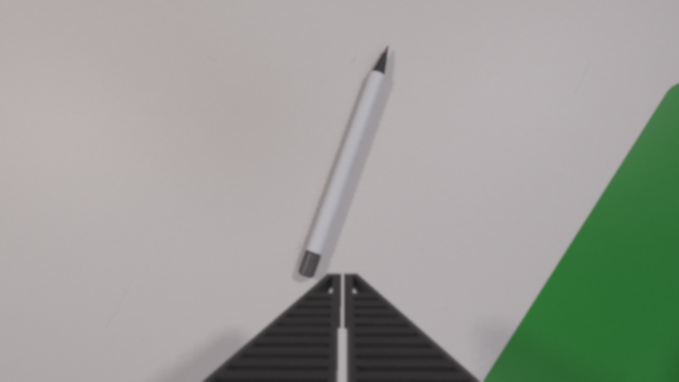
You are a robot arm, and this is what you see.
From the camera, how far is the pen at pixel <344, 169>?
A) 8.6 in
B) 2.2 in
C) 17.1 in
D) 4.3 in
A)
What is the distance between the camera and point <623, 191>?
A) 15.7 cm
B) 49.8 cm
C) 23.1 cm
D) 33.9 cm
C)
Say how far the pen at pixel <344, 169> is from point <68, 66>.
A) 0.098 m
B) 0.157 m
B)
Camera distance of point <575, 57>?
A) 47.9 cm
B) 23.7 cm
B)
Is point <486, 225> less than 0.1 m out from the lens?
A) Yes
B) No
B)
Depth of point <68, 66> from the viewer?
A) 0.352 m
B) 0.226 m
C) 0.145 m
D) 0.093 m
B)
